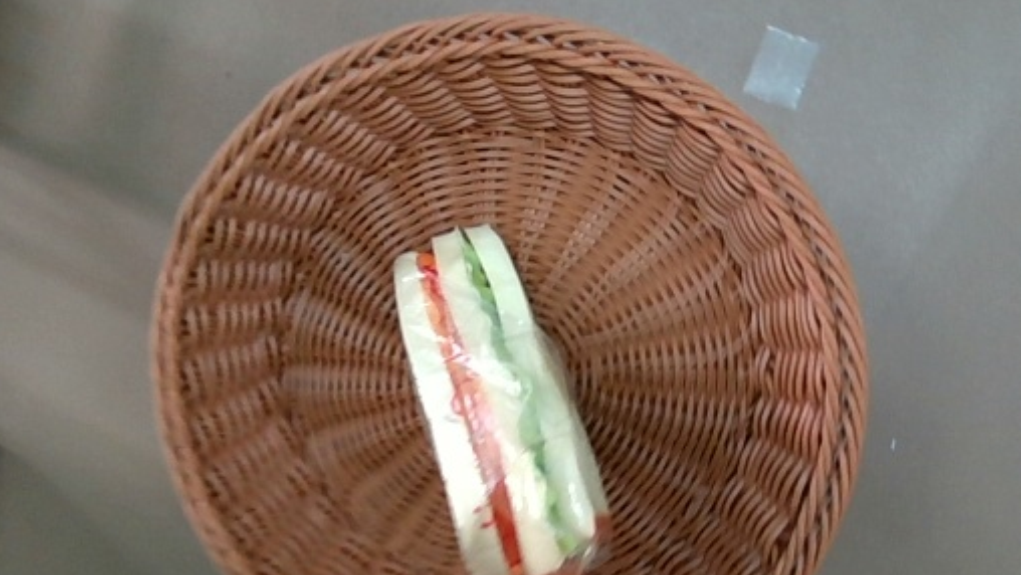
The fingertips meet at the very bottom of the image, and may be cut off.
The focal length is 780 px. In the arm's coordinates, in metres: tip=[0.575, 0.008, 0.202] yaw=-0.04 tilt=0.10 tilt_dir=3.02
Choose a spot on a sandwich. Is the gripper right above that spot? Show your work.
Sandwich: at (497, 411)
Spot straight below the gripper: (571, 410)
Gap right in the image ≈ -0.025 m
Gap up in the image ≈ 0.003 m
Image right, in the arm's axes = (cos(yaw), sin(yaw)) = (cos(-0.04), sin(-0.04)) = (0.999, -0.040)
Image up, in the arm's axes = (-sin(yaw), cos(yaw)) = (0.040, 0.999)
Move = gap right × image right + gap up × image up = -0.025 × (0.999, -0.040) + 0.003 × (0.040, 0.999) = (-0.025, 0.004) m
New position = tip + move = (0.575, 0.008) + (-0.025, 0.004) = (0.550, 0.012) m
Distance to move = √((-0.025)² + 0.004²) = 0.025 m
Lined up (within 0.02 m)? 0.025 ≥ 0.02, so no
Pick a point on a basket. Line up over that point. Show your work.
Basket: at (728, 306)
Spot straight below the gripper: (571, 410)
Gap right in the image ≈ 0.062 m
Gap up in the image ≈ 0.027 m
Image right, in the arm's axes = (cos(yaw), sin(yaw)) = (cos(-0.04), sin(-0.04)) = (0.999, -0.040)
Image up, in the arm's axes = (-sin(yaw), cos(yaw)) = (0.040, 0.999)
Move = gap right × image right + gap up × image up = 0.062 × (0.999, -0.040) + 0.027 × (0.040, 0.999) = (0.063, 0.024) m
New position = tip + move = (0.575, 0.008) + (0.063, 0.024) = (0.638, 0.032) m
Distance to move = √(0.063² + 0.024²) = 0.067 m
Already lined up (within 0.02 m)? 0.067 ≥ 0.02, so no
